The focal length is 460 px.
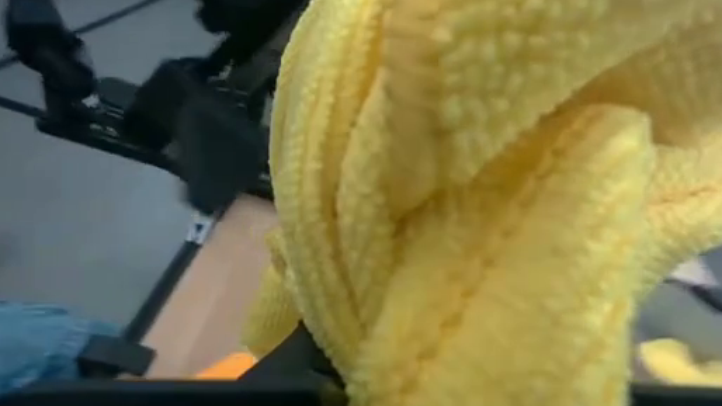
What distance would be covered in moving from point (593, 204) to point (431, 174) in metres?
0.021

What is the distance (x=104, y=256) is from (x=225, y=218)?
3.699 feet

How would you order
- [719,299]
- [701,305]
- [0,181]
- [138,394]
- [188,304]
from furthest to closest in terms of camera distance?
[0,181], [719,299], [701,305], [188,304], [138,394]

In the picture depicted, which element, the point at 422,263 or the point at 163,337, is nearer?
the point at 422,263

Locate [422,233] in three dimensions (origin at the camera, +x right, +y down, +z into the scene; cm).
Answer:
(0.9, 0.4, 6.7)

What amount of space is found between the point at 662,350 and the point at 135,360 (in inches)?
20.30

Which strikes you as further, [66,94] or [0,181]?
[0,181]

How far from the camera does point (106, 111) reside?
1.993ft

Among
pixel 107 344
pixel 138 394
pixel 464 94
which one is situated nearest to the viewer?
pixel 138 394

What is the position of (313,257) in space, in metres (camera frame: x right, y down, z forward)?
(-0.007, 0.009, 0.072)

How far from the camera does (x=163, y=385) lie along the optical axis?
0.115ft

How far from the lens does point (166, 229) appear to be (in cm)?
162.5

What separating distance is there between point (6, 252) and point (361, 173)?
1711mm

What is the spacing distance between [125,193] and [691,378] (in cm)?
176.3

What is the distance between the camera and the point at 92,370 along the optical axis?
38.0 centimetres

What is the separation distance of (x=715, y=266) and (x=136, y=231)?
2.752 metres

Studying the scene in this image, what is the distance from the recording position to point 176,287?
46.7 cm

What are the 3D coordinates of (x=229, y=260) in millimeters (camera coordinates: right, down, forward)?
(-149, 65, 514)

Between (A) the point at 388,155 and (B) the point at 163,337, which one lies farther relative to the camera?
(B) the point at 163,337

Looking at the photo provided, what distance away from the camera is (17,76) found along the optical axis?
2127 mm

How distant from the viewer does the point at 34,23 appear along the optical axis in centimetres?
48.1

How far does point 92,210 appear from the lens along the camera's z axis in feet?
5.250

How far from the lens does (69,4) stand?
266.8 cm
